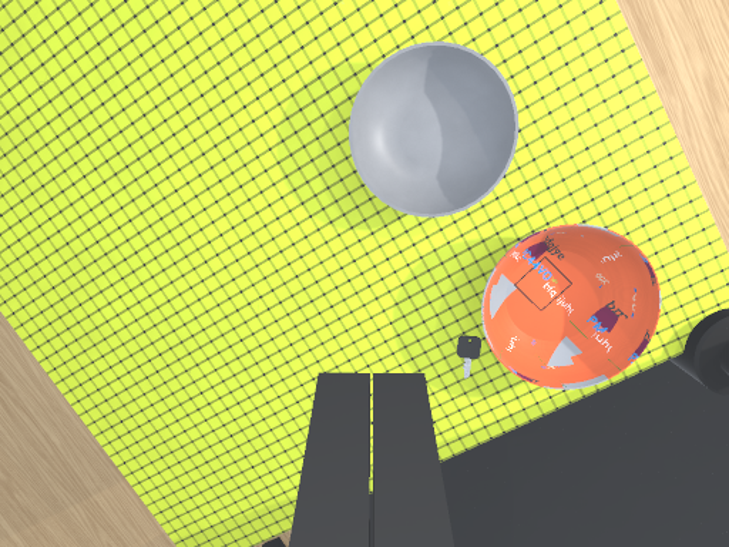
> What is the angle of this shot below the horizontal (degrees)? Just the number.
76
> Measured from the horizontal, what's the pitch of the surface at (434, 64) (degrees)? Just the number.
48
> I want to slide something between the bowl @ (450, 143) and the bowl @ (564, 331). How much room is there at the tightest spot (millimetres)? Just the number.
52
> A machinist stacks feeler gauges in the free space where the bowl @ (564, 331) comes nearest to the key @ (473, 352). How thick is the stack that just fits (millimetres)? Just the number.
26
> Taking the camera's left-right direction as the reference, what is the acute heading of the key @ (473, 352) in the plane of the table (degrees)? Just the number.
86
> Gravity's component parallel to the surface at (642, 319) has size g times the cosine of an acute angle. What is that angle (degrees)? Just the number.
25
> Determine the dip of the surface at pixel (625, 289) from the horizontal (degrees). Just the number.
49
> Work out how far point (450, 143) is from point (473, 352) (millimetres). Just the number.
218
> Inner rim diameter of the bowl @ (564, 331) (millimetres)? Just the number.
158
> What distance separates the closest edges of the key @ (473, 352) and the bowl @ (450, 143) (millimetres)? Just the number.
139
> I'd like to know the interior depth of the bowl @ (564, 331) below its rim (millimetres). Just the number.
46
